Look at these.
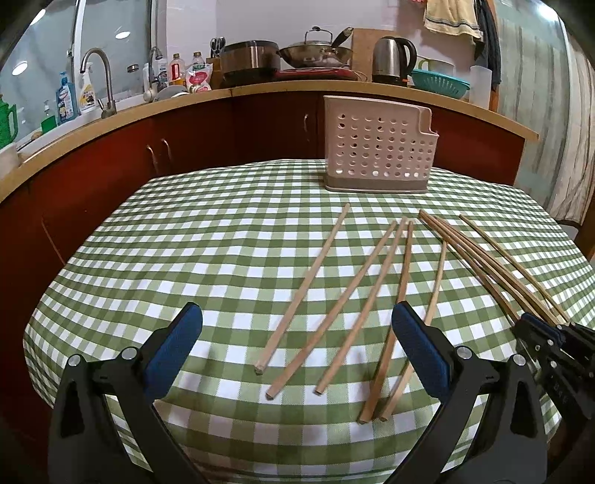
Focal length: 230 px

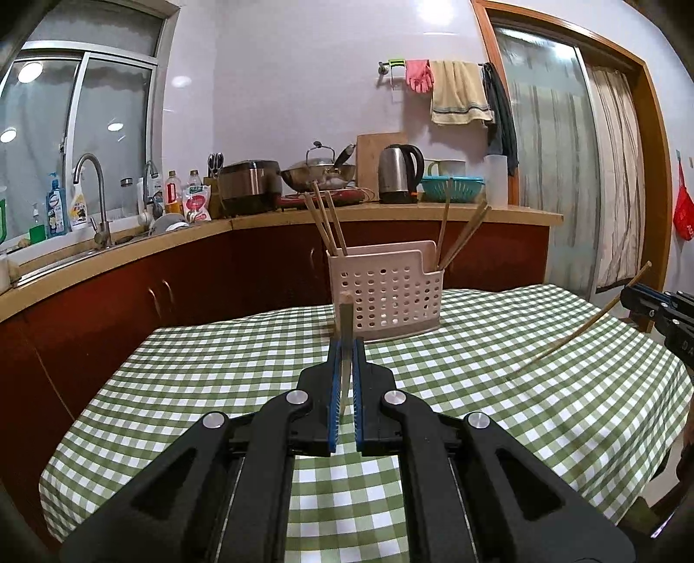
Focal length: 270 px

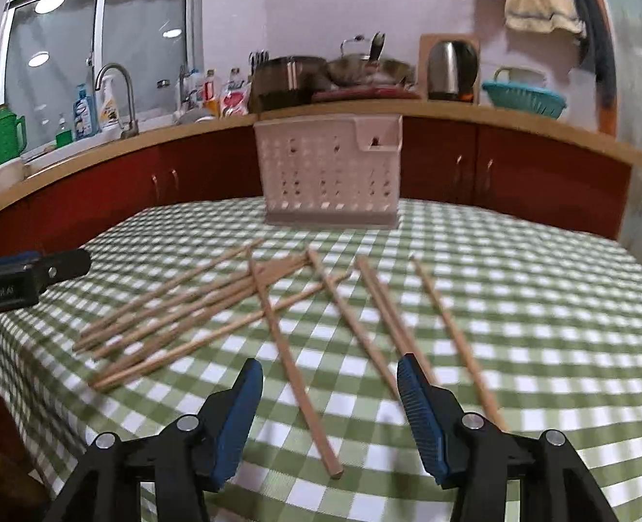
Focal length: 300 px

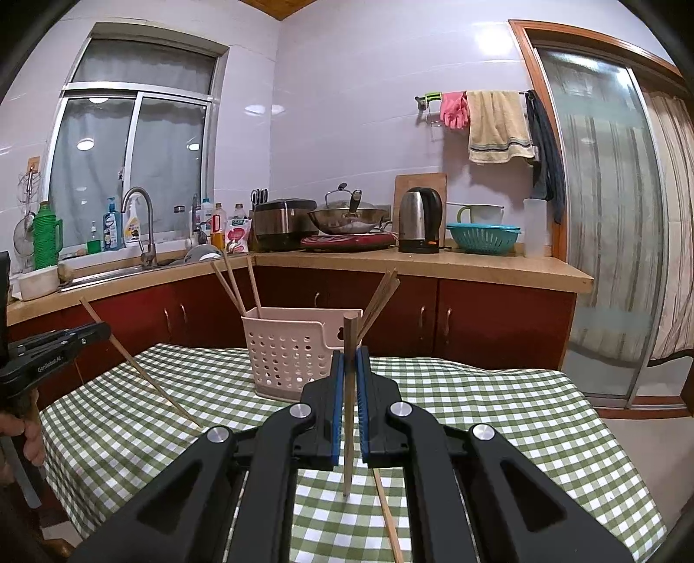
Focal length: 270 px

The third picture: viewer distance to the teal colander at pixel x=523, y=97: 25 inches
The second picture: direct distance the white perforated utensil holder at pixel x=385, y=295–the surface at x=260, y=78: 63 inches
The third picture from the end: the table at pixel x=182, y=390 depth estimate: 12 inches
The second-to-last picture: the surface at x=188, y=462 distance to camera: 2 inches
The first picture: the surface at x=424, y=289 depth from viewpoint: 7 inches
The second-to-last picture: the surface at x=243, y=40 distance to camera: 52 inches
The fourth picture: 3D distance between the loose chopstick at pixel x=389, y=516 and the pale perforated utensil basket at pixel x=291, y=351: 10 inches
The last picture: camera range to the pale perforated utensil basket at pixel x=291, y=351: 15 inches
